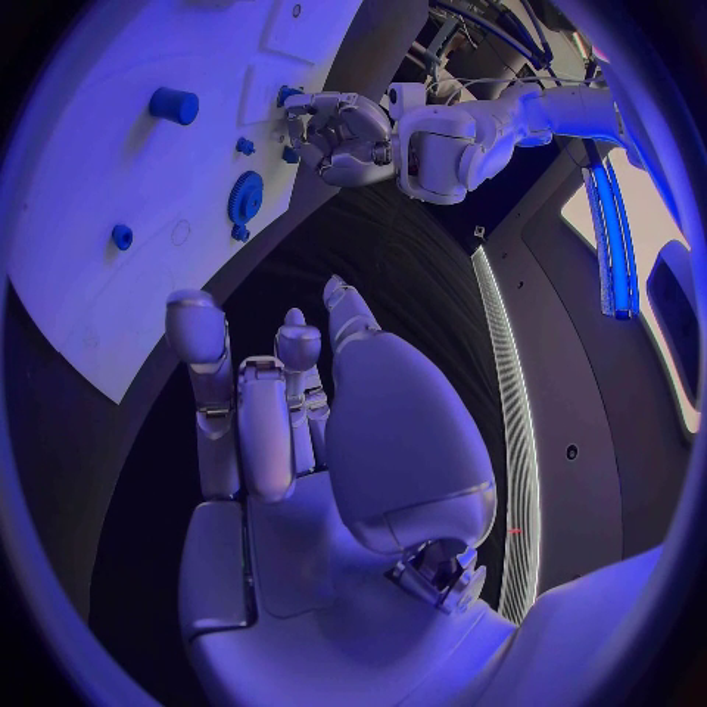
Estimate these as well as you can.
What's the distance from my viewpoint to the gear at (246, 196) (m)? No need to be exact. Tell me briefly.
The camera sees the gear at (246, 196) at a depth of 0.20m.
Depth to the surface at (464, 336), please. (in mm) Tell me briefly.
From the viewpoint of this photo, the surface at (464, 336) is 1374mm away.
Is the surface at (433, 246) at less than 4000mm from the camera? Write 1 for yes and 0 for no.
1
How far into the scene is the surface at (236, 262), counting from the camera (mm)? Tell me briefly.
The surface at (236, 262) sits 310mm from the camera.
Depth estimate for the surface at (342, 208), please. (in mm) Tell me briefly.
The estimated depth of the surface at (342, 208) from the camera is 1180mm.
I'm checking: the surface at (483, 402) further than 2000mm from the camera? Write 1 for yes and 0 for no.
0
